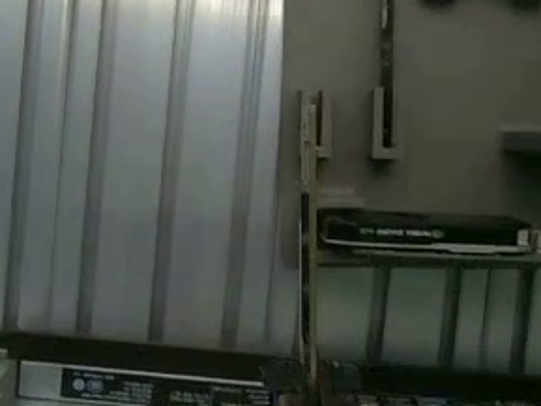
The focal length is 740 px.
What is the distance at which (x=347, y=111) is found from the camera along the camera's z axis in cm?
38.3

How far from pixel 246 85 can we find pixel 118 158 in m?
0.078

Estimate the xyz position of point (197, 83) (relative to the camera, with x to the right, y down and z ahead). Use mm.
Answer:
(-39, -64, 392)

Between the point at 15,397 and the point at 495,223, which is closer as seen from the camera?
the point at 495,223

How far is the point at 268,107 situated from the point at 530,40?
14.3cm

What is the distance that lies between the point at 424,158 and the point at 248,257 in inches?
4.23

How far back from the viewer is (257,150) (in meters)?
0.395

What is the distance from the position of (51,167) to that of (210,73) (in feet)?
0.324

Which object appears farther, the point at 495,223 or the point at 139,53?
the point at 139,53

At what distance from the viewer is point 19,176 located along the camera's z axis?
39.6cm

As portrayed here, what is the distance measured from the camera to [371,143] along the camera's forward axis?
1.229 ft

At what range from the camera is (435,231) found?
32.0 centimetres

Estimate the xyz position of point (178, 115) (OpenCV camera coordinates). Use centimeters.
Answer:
(-4.9, -4.7, 39.3)

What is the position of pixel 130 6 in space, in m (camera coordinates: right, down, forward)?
(-0.075, -0.105, 0.388)

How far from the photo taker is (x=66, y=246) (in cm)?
39.9

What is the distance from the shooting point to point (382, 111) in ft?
1.207

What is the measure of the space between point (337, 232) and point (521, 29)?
0.513 feet

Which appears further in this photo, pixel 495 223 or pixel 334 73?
pixel 334 73

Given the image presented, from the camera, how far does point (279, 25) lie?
38.9 cm

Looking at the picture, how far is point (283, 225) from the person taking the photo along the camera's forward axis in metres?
0.395

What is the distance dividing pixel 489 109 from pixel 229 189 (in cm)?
14.4
